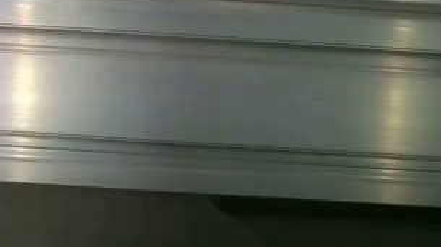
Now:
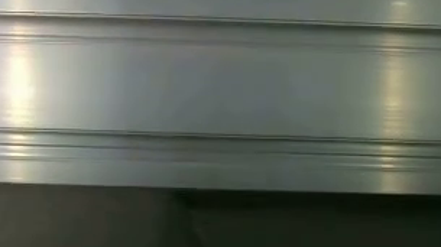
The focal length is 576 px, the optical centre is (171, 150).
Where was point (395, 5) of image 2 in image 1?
[397, 35]
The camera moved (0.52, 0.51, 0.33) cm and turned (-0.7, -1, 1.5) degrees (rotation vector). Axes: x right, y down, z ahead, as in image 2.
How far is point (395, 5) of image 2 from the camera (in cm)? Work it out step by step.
Match in image 1: (397, 35)
Lens distortion: small
Corrected for the turn = (397, 35) rotated by (0.7, 1, -1.5) degrees = (406, 21)
Parallax in y = 21 - 5 = 16 px
Pixels from centre = 21 - 150 = -129 px
Depth = (focal length × move down - pixels from centre × move ahead) / parallax = (576 × 0.51 - (-129) × 0.33) / 16 = (293.76 - (-42.57)) / 16 = 336.33 / 16 = 21.0 cm
